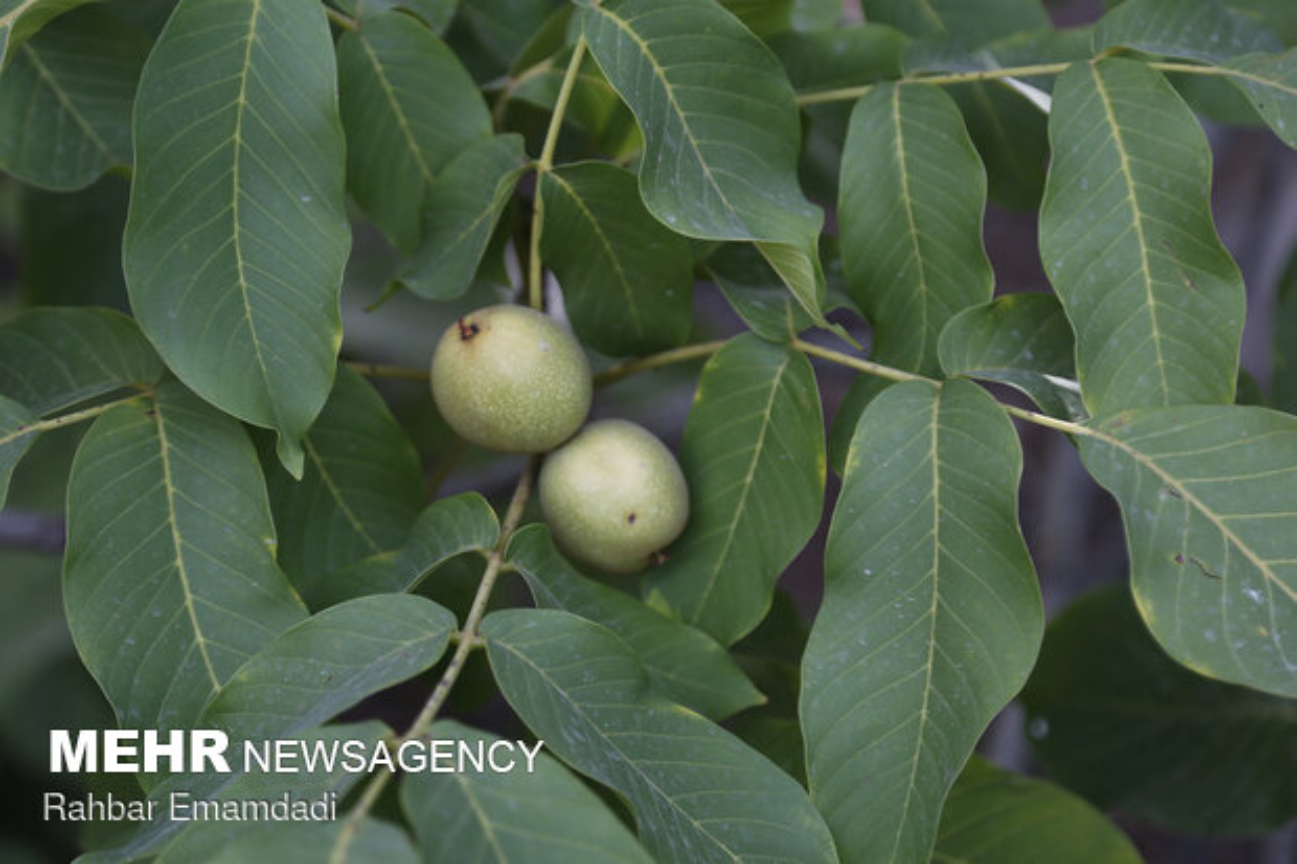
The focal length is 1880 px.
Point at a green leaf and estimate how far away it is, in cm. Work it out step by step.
Position in the image: (1136, 243)
Opposite edges: (1103, 63), (1170, 402)
Size in the image = sqrt((1170 - 1103)**2 + (402 - 63)**2) = 346 px
True size ~ 9.2 cm
Distance = focal length * true size / size in the image = 1880 * 9.2 / 346 = 50.0 cm
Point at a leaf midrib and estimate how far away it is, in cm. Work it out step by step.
Position in the image: (1136, 226)
Opposite edges: (1095, 63), (1170, 398)
Size in the image = sqrt((1170 - 1095)**2 + (398 - 63)**2) = 343 px
True size ~ 9.2 cm
Distance = focal length * true size / size in the image = 1880 * 9.2 / 343 = 50.4 cm
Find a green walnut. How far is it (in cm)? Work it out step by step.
Position in the image: (511, 379)
Opposite edges: (438, 348), (586, 413)
Size in the image = sqrt((586 - 438)**2 + (413 - 348)**2) = 162 px
True size ~ 4.6 cm
Distance = focal length * true size / size in the image = 1880 * 4.6 / 162 = 53.4 cm
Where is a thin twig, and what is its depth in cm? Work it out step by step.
Position in the image: (990, 78)
Opposite edges: (798, 95), (1241, 74)
Size in the image = sqrt((1241 - 798)**2 + (95 - 74)**2) = 443 px
True size ~ 13.3 cm
Distance = focal length * true size / size in the image = 1880 * 13.3 / 443 = 56.4 cm
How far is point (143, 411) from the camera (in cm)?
50.6
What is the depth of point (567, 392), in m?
0.538
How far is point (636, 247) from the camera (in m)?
0.540
